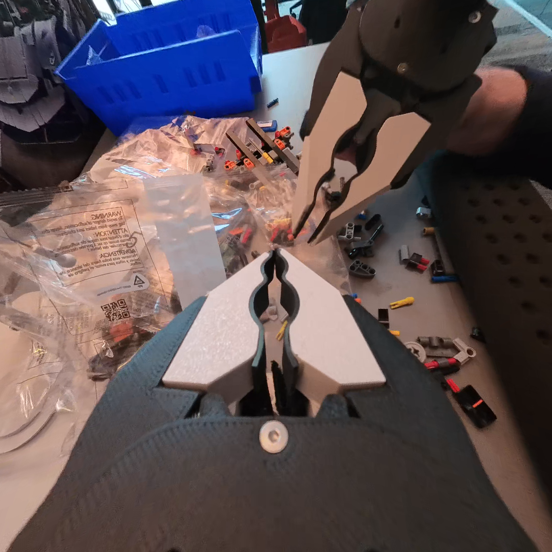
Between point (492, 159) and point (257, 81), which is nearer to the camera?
point (492, 159)

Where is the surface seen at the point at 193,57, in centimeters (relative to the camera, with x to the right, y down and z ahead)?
(-11.7, -30.8, 32.7)

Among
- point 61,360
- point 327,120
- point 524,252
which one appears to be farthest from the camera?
point 61,360

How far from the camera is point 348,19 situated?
0.136 meters

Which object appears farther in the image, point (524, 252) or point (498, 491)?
point (524, 252)

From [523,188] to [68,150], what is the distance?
61.1cm

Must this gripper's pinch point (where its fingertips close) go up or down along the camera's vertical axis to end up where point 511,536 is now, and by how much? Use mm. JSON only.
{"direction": "down", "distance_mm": 61}

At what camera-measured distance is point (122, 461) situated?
4.6 centimetres

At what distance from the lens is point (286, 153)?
292 millimetres

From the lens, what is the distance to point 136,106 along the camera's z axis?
1.252 feet

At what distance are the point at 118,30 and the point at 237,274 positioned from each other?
2.092 feet

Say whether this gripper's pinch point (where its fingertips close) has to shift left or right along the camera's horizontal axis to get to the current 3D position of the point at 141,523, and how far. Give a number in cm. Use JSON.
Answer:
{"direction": "left", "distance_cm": 2.3}

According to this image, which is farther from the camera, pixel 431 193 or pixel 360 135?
pixel 431 193

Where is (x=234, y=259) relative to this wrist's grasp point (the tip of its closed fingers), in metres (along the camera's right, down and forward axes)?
(-0.045, -0.003, 0.096)

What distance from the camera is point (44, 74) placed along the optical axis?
345mm

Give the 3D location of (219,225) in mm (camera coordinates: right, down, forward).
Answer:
(-61, -55, 253)

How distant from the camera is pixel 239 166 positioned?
29.4cm

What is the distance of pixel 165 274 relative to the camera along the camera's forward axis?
196mm

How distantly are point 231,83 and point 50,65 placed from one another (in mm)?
275

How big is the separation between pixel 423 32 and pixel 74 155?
0.495 m

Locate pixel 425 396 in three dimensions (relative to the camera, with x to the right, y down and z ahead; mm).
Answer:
(39, 31, 60)

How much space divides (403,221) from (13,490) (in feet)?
1.403

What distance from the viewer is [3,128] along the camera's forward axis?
296 millimetres

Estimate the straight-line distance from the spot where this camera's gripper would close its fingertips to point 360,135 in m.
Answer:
0.107

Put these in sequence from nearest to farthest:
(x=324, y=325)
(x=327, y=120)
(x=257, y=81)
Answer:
(x=324, y=325) < (x=327, y=120) < (x=257, y=81)

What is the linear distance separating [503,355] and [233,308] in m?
0.207

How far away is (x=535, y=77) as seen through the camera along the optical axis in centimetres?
19.2
